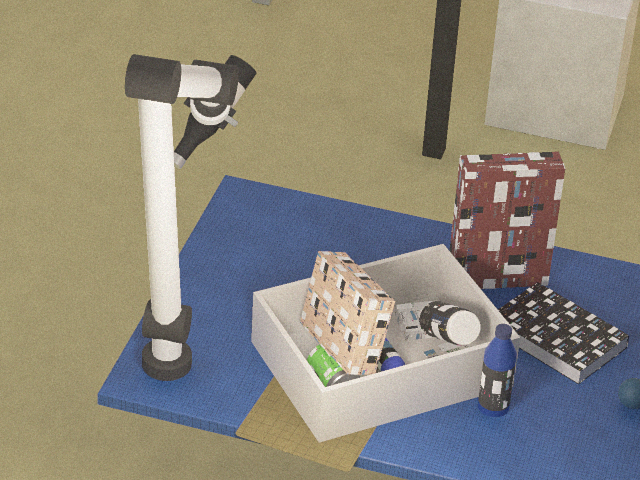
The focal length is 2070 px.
Input: What distance is the jar at (x=449, y=323) from the camera at in meters? Leave out the unit.
Output: 3.78
Input: How far is the ball at (x=630, y=393) from the surface at (x=523, y=374) in meters? Leave out the unit.
Output: 0.21
Input: Need the farther of the ball at (x=630, y=393) and the surface at (x=47, y=108) from the camera.
Output: surface at (x=47, y=108)
Input: distance camera the box at (x=347, y=312)
(in meters) Leave out the unit.
Output: 3.71
Input: Estimate the camera's range to the surface at (x=523, y=374). (in meters) Leave out the unit.
Output: 3.88
